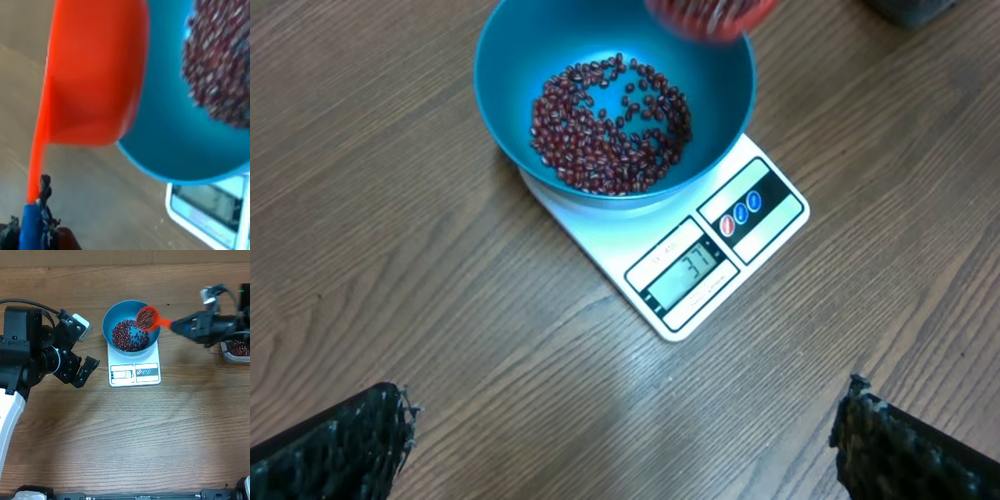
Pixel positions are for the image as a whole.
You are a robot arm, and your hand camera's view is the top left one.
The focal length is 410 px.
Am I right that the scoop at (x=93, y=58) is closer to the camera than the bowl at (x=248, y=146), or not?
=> yes
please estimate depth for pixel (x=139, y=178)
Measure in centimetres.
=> 40.0 centimetres
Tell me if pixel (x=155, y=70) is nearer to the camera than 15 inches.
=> yes
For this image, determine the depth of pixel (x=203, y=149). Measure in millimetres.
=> 256 millimetres
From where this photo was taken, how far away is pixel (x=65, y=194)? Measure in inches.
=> 20.4 inches
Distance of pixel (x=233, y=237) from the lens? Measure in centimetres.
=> 29.1 centimetres
